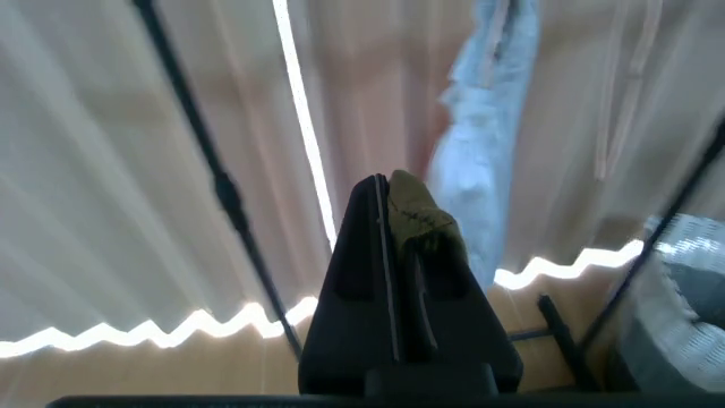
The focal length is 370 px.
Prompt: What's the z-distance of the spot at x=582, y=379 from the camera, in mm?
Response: 967 mm.

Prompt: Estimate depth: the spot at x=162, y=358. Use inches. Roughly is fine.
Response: 45 in.

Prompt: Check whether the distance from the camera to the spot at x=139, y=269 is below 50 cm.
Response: No.

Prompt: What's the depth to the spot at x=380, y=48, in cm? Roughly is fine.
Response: 59 cm.

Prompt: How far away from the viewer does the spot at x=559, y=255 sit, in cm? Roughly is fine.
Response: 105 cm.

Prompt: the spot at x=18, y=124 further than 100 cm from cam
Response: No.

